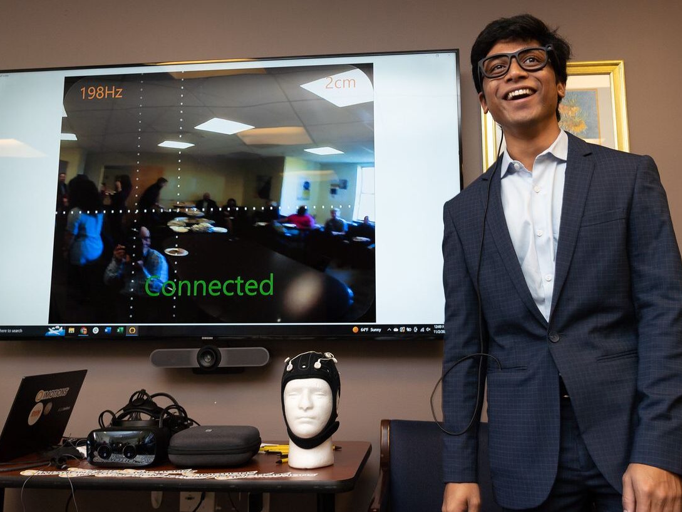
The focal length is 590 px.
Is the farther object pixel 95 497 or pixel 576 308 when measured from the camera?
pixel 95 497

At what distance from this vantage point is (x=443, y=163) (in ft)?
7.72

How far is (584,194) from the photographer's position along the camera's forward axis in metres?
1.26

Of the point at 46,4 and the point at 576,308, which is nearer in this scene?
the point at 576,308

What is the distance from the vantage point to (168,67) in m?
2.52

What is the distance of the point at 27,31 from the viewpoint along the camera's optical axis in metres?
2.73

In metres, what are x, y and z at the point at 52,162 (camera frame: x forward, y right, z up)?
(2.51, -1.24, 0.40)

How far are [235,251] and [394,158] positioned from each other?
0.75 meters

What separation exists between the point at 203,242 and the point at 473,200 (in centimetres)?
132

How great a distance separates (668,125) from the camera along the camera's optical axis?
2.40 m

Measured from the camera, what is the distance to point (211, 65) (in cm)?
251

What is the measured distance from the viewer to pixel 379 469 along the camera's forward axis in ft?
7.50

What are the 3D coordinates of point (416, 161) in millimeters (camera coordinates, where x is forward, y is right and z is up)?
(2366, 303, 381)

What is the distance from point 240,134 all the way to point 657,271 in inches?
69.0

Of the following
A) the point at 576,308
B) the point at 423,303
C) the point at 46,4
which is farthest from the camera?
the point at 46,4

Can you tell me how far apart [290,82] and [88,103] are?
2.90ft

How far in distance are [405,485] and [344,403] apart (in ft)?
1.49

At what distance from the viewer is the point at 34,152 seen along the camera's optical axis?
2.53 metres

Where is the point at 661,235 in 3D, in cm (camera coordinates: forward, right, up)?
(120, 65, 4)

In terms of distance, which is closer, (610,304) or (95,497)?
(610,304)

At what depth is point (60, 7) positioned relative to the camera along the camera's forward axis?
2738mm

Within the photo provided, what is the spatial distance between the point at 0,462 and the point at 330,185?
1495mm

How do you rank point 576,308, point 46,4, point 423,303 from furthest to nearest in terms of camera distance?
1. point 46,4
2. point 423,303
3. point 576,308
